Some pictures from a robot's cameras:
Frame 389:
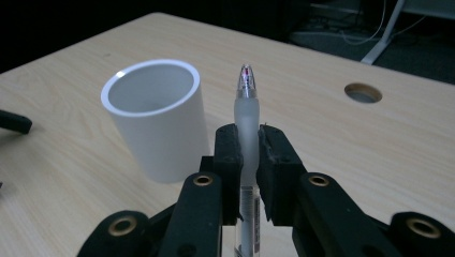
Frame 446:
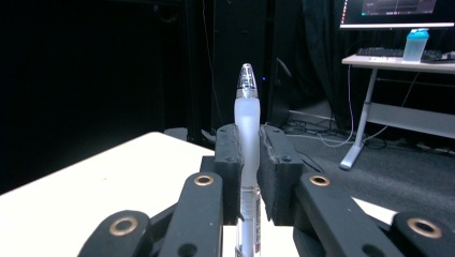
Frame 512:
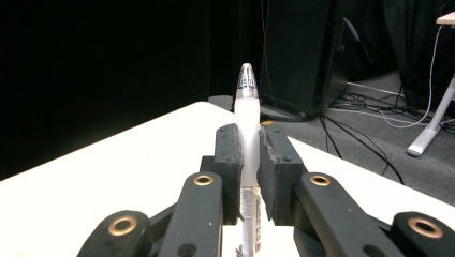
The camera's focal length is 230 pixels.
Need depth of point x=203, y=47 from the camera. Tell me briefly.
1248 mm.
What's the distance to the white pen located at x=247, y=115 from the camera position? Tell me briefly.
Somewhere near 99 mm.
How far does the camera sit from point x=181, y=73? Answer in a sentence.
It's roughly 1182 mm from the lens.
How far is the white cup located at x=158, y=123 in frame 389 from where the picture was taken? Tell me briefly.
Around 185 mm.
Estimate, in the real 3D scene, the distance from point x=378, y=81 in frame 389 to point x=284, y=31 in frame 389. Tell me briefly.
approx 1539 mm
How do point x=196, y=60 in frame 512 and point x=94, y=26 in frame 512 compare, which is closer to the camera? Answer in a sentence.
That's point x=94, y=26 in frame 512.
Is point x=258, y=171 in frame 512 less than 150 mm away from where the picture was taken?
Yes
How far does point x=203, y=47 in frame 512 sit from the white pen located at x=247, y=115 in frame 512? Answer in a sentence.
It's about 1234 mm.
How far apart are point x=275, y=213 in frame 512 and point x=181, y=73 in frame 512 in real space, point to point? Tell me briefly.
Around 1173 mm, point to point.
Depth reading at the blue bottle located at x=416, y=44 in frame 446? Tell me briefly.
1291 mm from the camera.
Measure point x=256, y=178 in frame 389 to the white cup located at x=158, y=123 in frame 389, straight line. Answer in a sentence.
They're about 115 mm apart.
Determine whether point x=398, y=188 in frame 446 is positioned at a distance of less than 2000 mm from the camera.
Yes
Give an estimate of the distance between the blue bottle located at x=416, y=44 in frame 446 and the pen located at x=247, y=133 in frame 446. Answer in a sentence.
My estimate is 1650 mm.
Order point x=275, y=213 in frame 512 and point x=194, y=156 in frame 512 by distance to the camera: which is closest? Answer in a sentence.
It looks like point x=275, y=213 in frame 512 is nearer.
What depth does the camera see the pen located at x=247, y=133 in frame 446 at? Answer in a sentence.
It's 104 mm away.
